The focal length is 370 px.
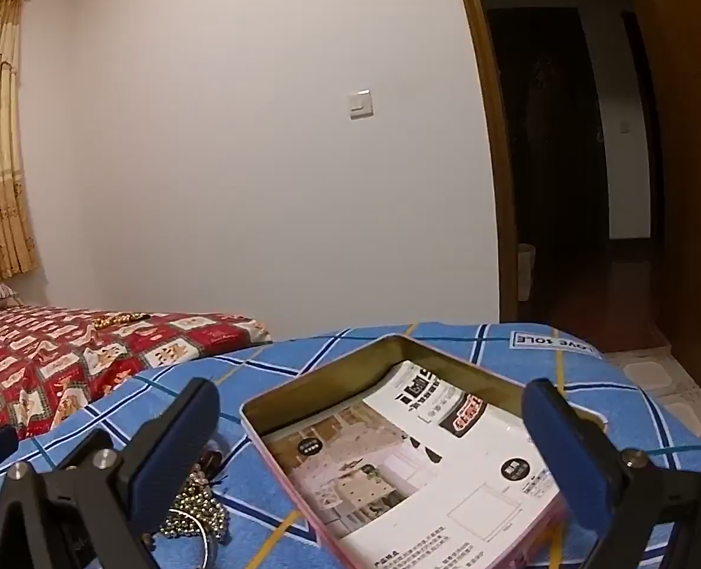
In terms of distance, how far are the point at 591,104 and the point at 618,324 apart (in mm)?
1760

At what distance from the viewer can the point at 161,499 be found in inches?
2.54

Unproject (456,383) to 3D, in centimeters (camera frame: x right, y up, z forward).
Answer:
(8.1, -7.6, 26.5)

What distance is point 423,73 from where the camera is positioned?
3.565 feet

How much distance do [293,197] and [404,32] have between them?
0.76 metres

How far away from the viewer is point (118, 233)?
176.0 cm

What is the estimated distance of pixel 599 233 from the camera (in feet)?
7.75

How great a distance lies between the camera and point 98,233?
1821 mm

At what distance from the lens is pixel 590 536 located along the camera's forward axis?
12.6 centimetres

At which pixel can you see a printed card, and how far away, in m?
(426,471), 0.210 m

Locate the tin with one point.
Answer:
(319, 519)

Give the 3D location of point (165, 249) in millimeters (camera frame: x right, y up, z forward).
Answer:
(-944, 175, 1677)

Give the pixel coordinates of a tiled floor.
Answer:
(675, 377)

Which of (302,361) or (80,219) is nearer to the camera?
(302,361)

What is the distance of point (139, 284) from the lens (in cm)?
182.4

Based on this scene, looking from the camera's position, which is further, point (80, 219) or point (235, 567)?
point (80, 219)

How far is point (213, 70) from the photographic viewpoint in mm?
1303

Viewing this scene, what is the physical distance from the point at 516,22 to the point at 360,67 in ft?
6.35

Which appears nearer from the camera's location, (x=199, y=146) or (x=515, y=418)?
(x=515, y=418)

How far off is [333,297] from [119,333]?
3.214ft
